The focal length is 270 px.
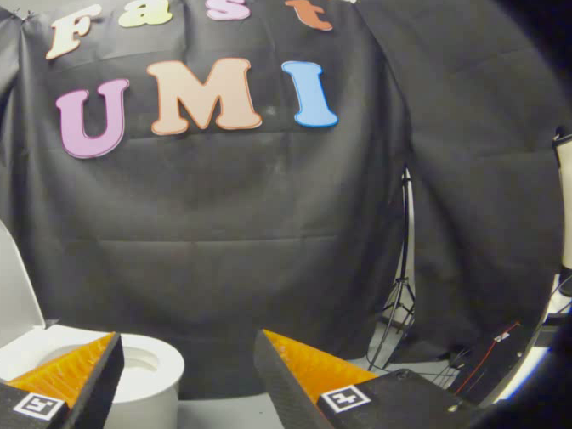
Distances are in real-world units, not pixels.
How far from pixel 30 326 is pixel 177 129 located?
0.840 metres

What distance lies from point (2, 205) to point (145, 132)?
586 mm

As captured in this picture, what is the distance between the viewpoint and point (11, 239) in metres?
0.472

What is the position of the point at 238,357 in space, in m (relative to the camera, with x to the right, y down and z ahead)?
(-0.124, 0.574, 0.834)

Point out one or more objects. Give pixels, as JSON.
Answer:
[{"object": "white toilet", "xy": [142, 412]}]

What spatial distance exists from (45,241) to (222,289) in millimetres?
640

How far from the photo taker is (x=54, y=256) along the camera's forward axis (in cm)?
66.0

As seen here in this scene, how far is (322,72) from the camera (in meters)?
0.913

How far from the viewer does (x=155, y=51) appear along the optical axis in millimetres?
762

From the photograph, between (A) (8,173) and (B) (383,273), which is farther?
(B) (383,273)

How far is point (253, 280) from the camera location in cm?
82.7

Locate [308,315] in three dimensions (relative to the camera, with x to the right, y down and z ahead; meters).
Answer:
(0.101, 0.391, 0.890)

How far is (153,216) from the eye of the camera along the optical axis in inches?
29.79

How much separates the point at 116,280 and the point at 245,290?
0.413m

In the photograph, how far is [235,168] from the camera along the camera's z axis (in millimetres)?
821

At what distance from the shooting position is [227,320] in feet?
2.665

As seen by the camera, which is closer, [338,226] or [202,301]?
[202,301]

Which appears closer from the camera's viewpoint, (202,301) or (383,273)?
(202,301)
